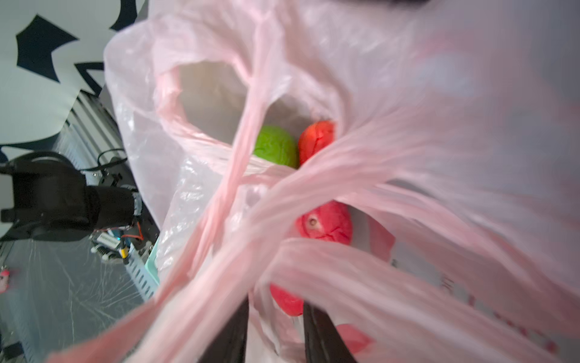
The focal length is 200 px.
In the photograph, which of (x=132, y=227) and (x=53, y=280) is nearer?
(x=132, y=227)

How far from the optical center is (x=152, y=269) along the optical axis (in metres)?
0.340

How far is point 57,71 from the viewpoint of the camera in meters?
0.388

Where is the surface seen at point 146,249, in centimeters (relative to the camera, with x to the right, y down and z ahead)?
(-23.2, 10.7, 34.6)

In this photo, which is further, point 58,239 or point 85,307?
point 85,307

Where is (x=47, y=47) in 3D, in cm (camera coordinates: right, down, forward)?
(-42.1, -22.5, 36.3)

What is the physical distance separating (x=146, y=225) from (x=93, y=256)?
18.3 cm

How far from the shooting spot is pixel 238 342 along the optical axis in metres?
0.069

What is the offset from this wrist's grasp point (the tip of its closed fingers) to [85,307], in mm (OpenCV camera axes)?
(-400, 186, 316)

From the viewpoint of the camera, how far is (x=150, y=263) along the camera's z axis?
0.341 m

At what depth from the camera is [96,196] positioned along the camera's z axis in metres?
0.293

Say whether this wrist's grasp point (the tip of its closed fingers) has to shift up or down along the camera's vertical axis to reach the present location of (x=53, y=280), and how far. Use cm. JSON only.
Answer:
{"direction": "down", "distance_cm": 16.2}

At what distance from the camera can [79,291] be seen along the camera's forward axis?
0.424 metres

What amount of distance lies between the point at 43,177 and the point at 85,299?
12.27 inches

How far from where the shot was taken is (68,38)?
373 millimetres

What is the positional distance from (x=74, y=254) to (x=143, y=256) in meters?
0.235

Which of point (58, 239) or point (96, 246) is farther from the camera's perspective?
point (96, 246)

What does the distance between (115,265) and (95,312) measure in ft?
0.359

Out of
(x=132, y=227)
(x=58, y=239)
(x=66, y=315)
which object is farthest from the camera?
(x=66, y=315)

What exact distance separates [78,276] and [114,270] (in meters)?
0.127

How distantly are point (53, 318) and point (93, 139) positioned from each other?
40.0cm

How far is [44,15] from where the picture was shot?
1.121ft

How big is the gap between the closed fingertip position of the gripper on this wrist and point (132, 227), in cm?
36.5

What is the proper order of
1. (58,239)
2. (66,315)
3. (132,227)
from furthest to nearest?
1. (66,315)
2. (132,227)
3. (58,239)

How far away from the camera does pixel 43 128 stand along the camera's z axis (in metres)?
0.425

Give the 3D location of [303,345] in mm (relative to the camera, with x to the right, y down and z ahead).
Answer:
(13, 94, 125)
